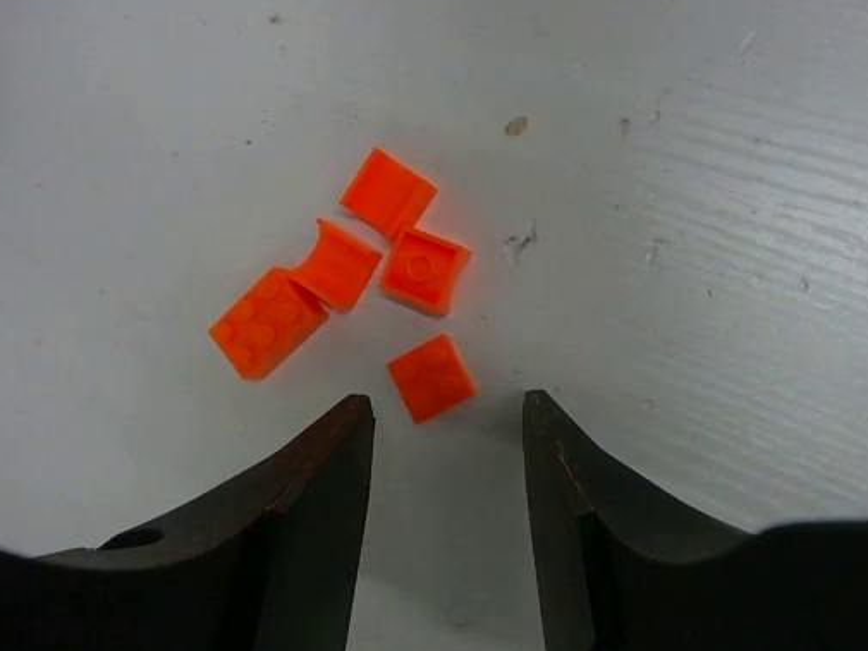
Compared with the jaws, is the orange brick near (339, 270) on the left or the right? Left
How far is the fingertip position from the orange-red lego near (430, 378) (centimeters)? 1.0 cm
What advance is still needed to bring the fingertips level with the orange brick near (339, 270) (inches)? 1.3 in
